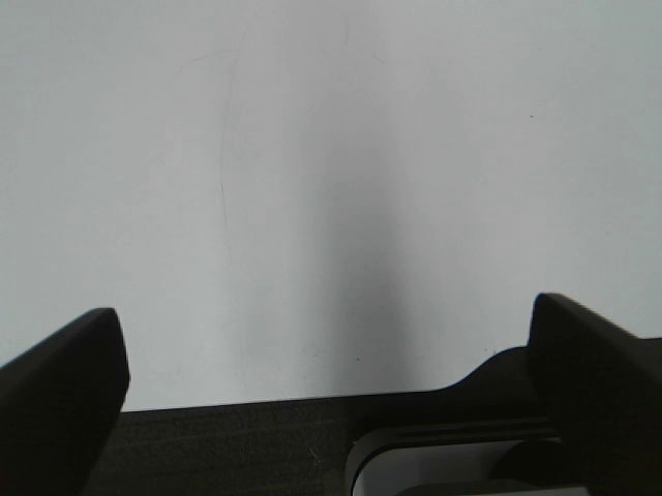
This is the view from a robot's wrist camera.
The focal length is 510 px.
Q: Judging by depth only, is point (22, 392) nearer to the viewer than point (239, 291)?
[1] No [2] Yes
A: 2
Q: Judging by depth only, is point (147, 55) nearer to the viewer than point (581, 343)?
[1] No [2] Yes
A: 1
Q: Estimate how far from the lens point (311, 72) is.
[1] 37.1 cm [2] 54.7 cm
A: 1
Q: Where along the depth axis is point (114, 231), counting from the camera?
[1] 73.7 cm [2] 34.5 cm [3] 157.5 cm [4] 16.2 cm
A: 2
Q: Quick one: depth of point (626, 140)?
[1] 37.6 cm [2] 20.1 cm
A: 1
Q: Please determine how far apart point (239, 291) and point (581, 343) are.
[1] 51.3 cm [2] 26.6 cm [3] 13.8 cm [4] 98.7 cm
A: 2
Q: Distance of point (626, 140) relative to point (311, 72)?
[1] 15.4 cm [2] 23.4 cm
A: 2
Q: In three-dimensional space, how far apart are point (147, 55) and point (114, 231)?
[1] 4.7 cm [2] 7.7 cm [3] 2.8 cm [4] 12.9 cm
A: 4
